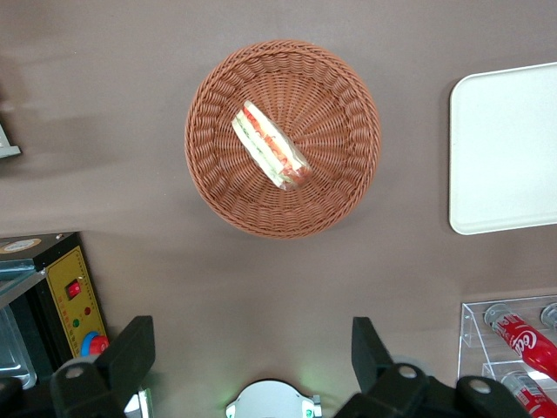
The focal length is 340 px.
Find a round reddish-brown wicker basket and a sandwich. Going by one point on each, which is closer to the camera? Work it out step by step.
Round reddish-brown wicker basket: pixel (348, 187), depth ≈ 54.0 cm
Sandwich: pixel (270, 146), depth ≈ 46.3 cm
Depths: 46.3 < 54.0
Closer to the camera: sandwich
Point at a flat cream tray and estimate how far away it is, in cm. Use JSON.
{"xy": [505, 157], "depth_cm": 55.8}
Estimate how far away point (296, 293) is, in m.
0.64
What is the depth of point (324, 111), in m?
0.53
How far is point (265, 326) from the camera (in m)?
0.66
